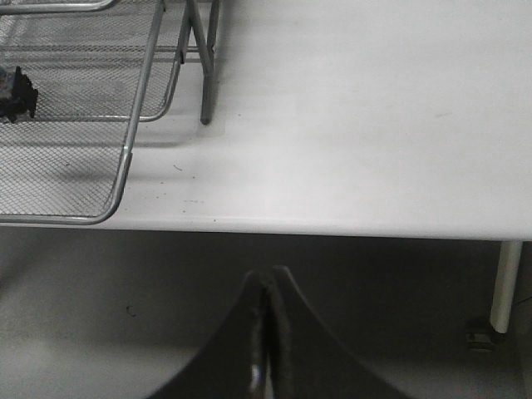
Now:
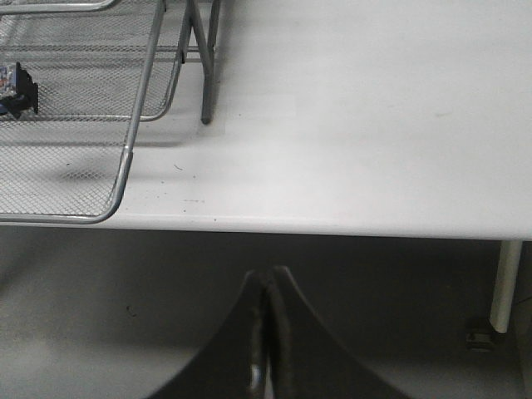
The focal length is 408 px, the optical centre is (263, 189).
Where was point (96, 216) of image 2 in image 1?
[94, 217]
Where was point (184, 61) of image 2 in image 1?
[183, 61]
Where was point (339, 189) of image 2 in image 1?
[339, 190]
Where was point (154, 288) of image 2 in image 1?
[153, 288]
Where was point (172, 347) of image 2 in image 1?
[172, 347]
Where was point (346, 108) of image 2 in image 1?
[345, 108]
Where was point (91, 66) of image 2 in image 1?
[91, 66]
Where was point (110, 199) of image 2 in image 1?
[109, 200]
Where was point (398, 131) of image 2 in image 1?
[398, 132]
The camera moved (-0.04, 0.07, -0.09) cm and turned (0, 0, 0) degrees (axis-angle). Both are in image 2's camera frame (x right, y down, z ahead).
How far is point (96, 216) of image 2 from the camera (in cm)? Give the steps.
Same point in image 1: (94, 217)
Lens distortion: small
Without the rotation = (94, 217) rotated by (0, 0, 0) degrees = (94, 217)
Parallax in x = 94 - 96 = -2 px, too small to triangulate
Depth by eye ~ 29.1 cm
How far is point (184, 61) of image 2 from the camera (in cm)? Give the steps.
Same point in image 1: (183, 61)
Lens distortion: small
Without the rotation = (183, 61) rotated by (0, 0, 0) degrees = (183, 61)
Parallax in x = 183 - 184 = -1 px, too small to triangulate
Depth by eye ~ 38.8 cm
